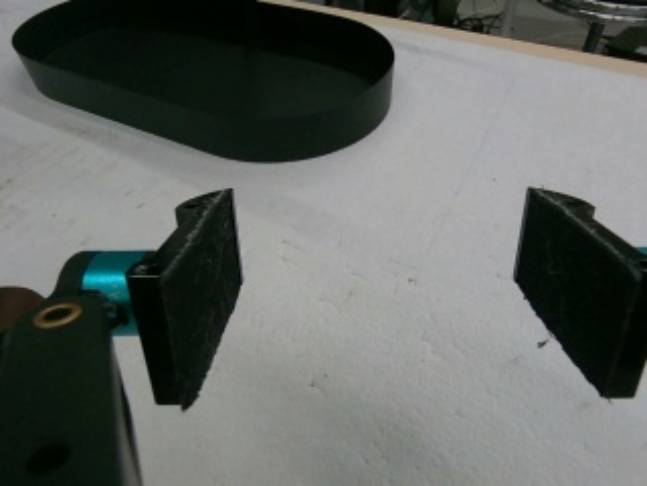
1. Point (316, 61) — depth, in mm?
345 mm.
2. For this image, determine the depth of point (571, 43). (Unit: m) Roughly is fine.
1.79 m.
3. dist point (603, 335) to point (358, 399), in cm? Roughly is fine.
10 cm.
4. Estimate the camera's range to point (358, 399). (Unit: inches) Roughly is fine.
6 in.
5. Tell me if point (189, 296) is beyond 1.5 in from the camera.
Yes.
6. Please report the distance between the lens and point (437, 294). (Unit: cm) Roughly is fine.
19 cm.
